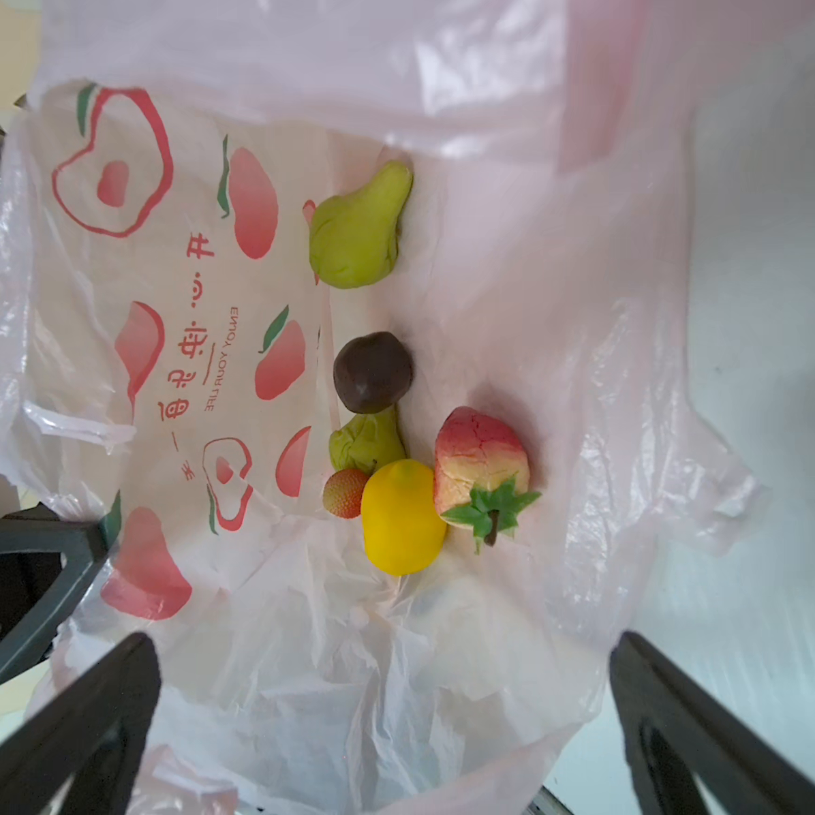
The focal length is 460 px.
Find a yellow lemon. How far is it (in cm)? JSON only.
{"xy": [401, 518], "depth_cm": 32.2}
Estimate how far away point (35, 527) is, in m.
0.198
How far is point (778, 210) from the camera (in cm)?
11.7
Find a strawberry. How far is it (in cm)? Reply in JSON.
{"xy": [479, 458], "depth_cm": 21.8}
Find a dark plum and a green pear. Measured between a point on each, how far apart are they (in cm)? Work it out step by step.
Dark plum: at (373, 371), depth ≈ 33.8 cm
Green pear: at (360, 230), depth ≈ 32.6 cm
Difference across the image ≈ 9.4 cm
Depth difference = 33.8 − 32.6 = 1.2 cm
Distance = √(difference across the image² + depth difference²) = √(9.4² + 1.2²) = 9.5 cm
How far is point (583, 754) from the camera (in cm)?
23.1
